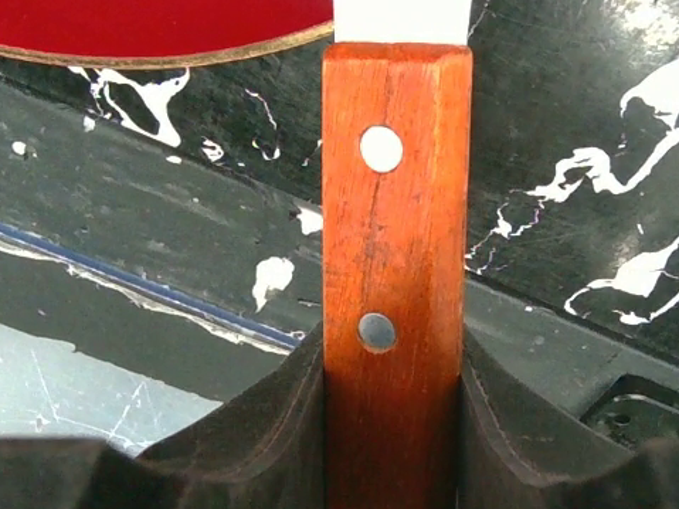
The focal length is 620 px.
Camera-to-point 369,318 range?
4.1 in.
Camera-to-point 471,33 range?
5.8 in.
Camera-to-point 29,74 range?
7.2 in.
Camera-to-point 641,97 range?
5.8 in.
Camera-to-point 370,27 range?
3.6 in.
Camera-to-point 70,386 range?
11.5 in.
